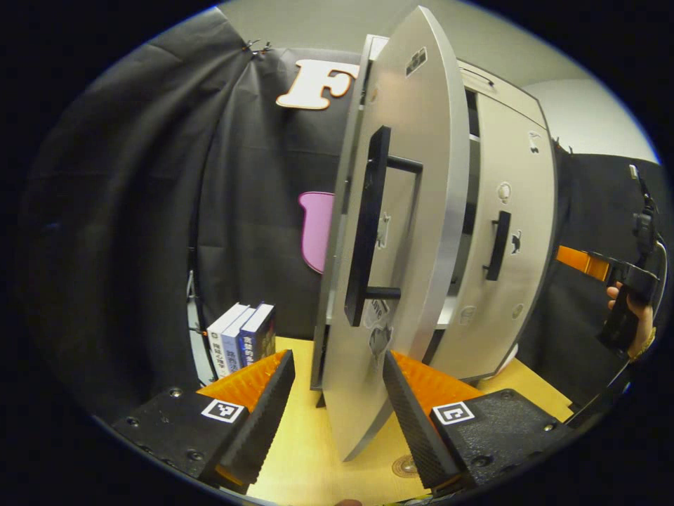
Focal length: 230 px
Point (243, 126) and point (302, 351): how much farther off is the second one?
[A] 0.06 m [B] 0.13 m [C] 0.09 m
B
What's the z-distance of point (214, 202) from the camera?
[A] 0.27 m [B] 0.57 m
B
How much farther from the viewer is point (322, 184) than point (152, 280)?
[A] 0.09 m [B] 0.18 m
B
how far between point (302, 351) and point (322, 184)
[A] 0.61 m [B] 1.18 m
A
Depth estimate for point (275, 139), please.
[A] 1.17 m [B] 0.58 m
B
0.3 m — is point (173, 154) closer than that to the camera?
[A] Yes [B] No
B
Using depth, how far is point (243, 126) from point (214, 202)?
[A] 0.46 m [B] 0.30 m
B
